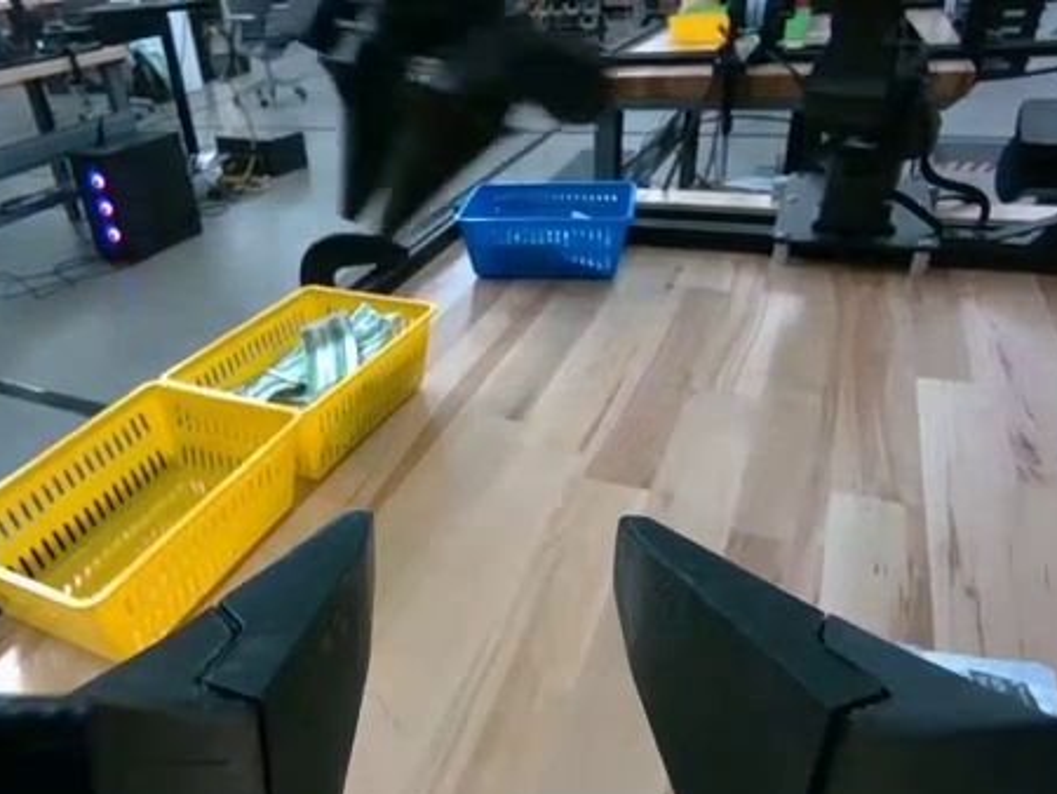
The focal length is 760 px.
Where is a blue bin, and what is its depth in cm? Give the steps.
Pixel: (541, 226)
Opposite edges: (461, 230), (625, 230)
Apparent size = 625 − 461 = 164 px
Physical size ≈ 14.2 cm
Distance from the camera = focal length × physical size / apparent size = 760 × 14.2 / 164 = 65.8 cm
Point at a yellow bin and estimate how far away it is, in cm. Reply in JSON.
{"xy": [109, 536], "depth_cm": 42.1}
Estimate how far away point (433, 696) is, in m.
0.315
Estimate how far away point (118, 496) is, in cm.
43.5
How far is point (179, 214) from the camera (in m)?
3.634
